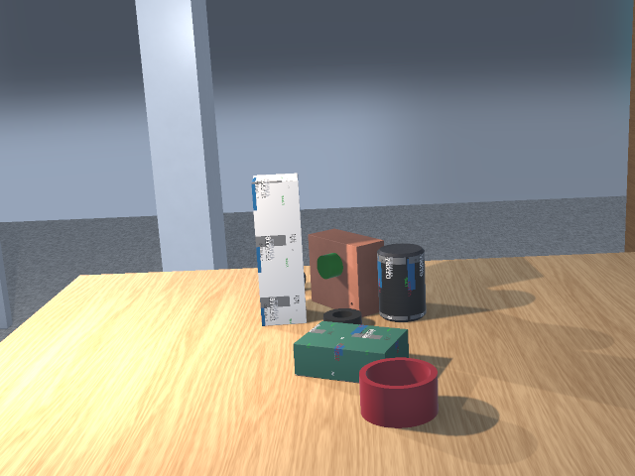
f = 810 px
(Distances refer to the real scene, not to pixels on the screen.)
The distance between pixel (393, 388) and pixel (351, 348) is 14.2 centimetres.
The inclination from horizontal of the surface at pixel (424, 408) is 90 deg.
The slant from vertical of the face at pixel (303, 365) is 0 deg.
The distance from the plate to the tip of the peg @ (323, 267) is 2.4 centimetres.
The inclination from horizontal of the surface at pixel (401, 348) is 90 deg.
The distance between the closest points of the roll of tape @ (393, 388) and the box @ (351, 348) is 2.4 centimetres.
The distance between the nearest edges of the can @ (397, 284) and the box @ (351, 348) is 13.8 centimetres.
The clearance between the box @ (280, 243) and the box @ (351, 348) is 12.4 centimetres.
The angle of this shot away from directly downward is 77 deg.
